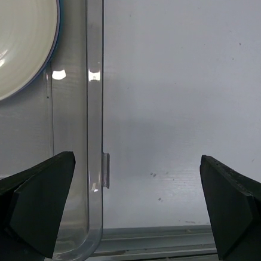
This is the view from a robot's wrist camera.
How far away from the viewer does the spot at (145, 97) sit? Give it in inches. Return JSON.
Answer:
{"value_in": 12.3}
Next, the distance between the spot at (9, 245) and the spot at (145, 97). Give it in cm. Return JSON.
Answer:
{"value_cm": 25.1}
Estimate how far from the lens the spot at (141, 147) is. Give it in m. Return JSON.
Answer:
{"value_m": 0.324}
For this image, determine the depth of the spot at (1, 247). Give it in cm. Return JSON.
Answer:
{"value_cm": 8.0}
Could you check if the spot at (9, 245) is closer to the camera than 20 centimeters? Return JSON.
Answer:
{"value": true}
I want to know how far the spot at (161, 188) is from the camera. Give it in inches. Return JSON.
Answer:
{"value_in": 13.4}
